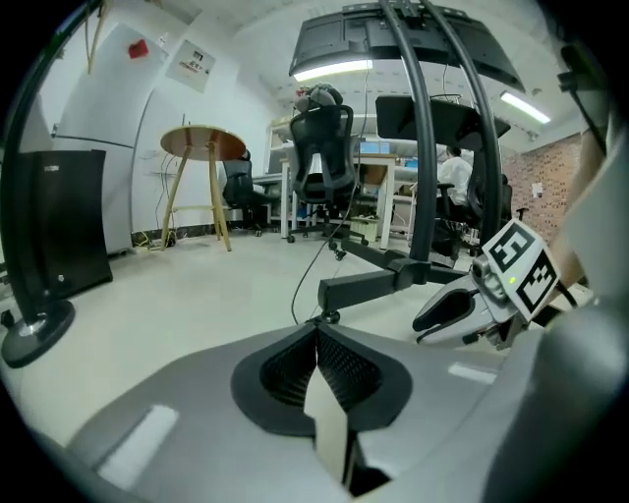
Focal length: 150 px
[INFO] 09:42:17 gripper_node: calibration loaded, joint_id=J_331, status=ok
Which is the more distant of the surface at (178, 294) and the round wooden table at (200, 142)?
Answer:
round wooden table at (200, 142)
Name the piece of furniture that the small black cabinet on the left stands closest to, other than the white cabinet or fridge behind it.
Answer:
The round wooden table
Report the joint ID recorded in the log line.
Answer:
J_331
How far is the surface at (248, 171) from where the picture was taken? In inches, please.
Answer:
69.3
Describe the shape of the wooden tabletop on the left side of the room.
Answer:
The wooden tabletop is round.
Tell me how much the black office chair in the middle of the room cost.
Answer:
I can't tell the chair's price from the photo.
